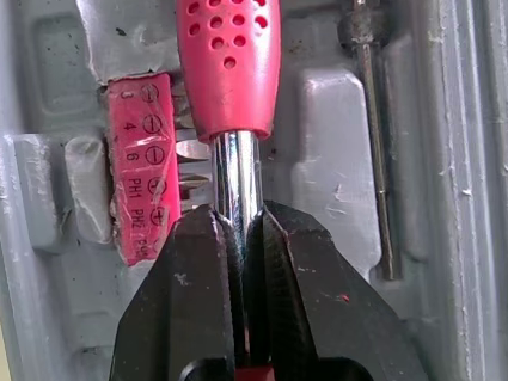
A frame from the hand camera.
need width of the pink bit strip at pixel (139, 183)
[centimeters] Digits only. 1.6
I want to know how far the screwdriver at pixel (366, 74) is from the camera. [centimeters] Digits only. 11.7
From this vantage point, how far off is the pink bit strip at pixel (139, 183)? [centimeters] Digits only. 11.9
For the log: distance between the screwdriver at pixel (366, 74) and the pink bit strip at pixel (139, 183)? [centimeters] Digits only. 6.3
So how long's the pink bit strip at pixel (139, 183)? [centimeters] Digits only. 4.6
